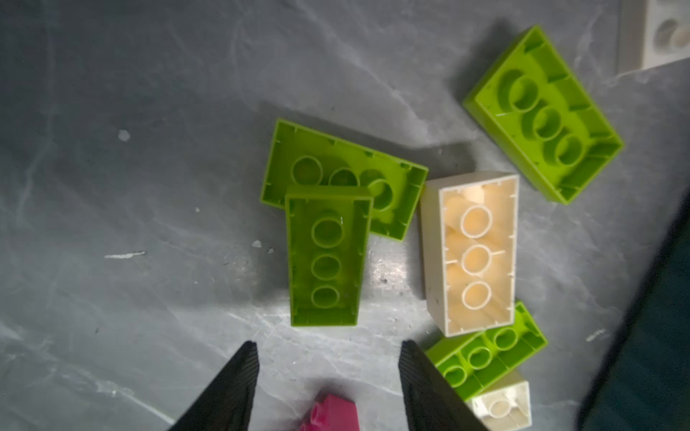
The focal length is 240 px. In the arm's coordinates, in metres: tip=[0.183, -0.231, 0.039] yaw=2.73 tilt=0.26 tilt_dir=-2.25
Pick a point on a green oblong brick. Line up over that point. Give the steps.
Green oblong brick: pixel (325, 258)
Spot straight below the gripper: (327, 322)
Error right in the image ~ -0.002 m
Error up in the image ~ 0.031 m
Image right, in the arm's axes = (cos(yaw), sin(yaw)) = (cos(2.73), sin(2.73)) = (-0.916, 0.400)
Image up, in the arm's axes = (-sin(yaw), cos(yaw)) = (-0.400, -0.916)
Move = error right * image right + error up * image up = -0.002 * (-0.916, 0.400) + 0.031 * (-0.400, -0.916) = (-0.011, -0.029) m
Goal = tip + move = (0.183, -0.231) + (-0.011, -0.029) = (0.172, -0.260) m
Length of the move = sqrt((-0.011)**2 + (-0.029)**2) = 0.031 m
Lined up before the move (within 0.02 m)? 0.031 >= 0.02, so no
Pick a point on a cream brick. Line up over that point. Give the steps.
Cream brick: pixel (474, 253)
Spot straight below the gripper: (327, 322)
Error right in the image ~ 0.062 m
Error up in the image ~ 0.033 m
Image right, in the arm's axes = (cos(yaw), sin(yaw)) = (cos(2.73), sin(2.73)) = (-0.916, 0.400)
Image up, in the arm's axes = (-sin(yaw), cos(yaw)) = (-0.400, -0.916)
Move = error right * image right + error up * image up = 0.062 * (-0.916, 0.400) + 0.033 * (-0.400, -0.916) = (-0.070, -0.005) m
Goal = tip + move = (0.183, -0.231) + (-0.070, -0.005) = (0.113, -0.236) m
Length of the move = sqrt((-0.070)**2 + (-0.005)**2) = 0.070 m
Lined up before the move (within 0.02 m)? 0.070 >= 0.02, so no
